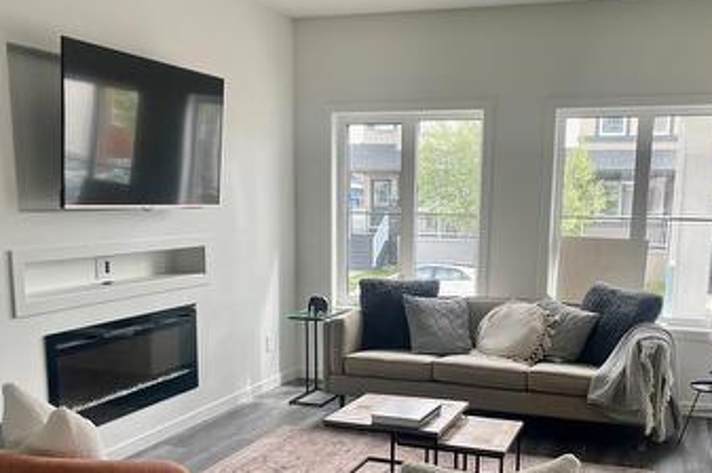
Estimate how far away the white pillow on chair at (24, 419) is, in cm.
231.6
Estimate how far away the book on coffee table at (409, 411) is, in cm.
351.6
